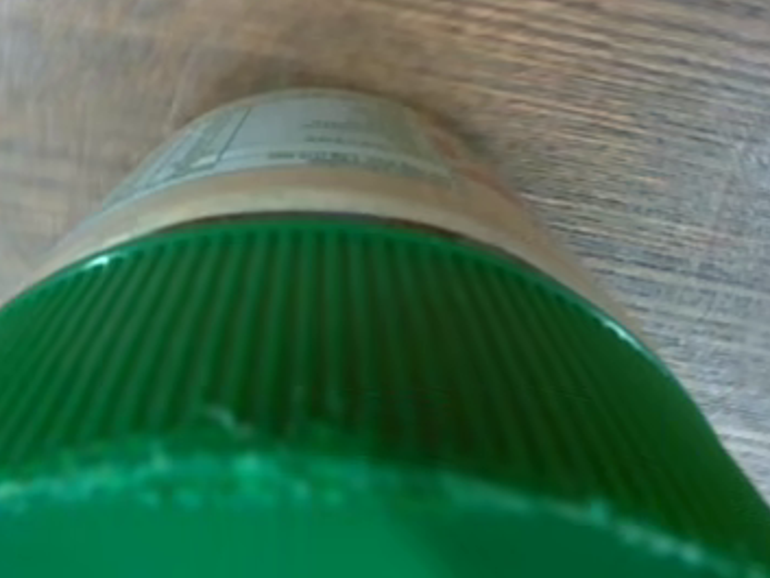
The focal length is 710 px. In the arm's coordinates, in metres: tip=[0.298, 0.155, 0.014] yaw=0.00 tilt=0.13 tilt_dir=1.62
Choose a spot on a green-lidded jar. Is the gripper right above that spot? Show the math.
Green-lidded jar: pixel (308, 402)
Going straight down, the gripper lands at: (305, 378)
Offset right in the image ≈ 0.001 m
Offset up in the image ≈ 0.036 m (as if seen from straight overhead; perspective puts the point's pixel below the landing spot)
Image right, in the arm's axes = (cos(yaw), sin(yaw)) = (cos(0.00), sin(0.00)) = (1.000, 0.000)
Image up, in the arm's axes = (-sin(yaw), cos(yaw)) = (0.000, 1.000)
Move = offset right · image right + offset up · image up = 0.001 · (1.000, 0.000) + 0.036 · (0.000, 1.000) = (0.001, 0.036) m
Goal = tip + move = (0.298, 0.155) + (0.001, 0.036) = (0.299, 0.191) m
Distance to move = √(0.001² + 0.036²) = 0.036 m
Lined up (within 0.02 m)? 0.036 ≥ 0.02, so no
